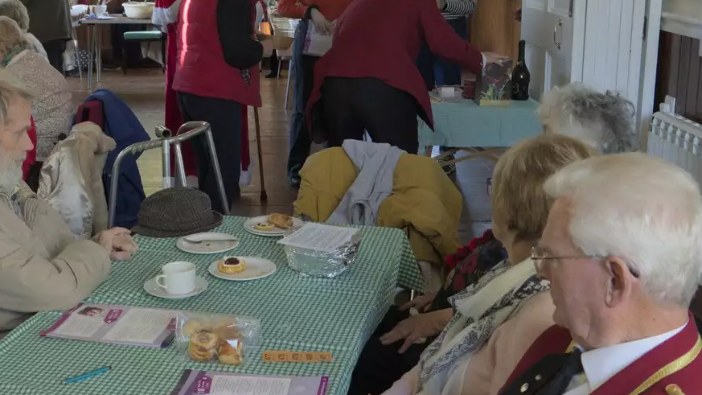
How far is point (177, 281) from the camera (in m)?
2.043
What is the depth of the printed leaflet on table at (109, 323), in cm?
191.1
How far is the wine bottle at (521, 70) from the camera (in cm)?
446.9
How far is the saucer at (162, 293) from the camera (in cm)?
208.6
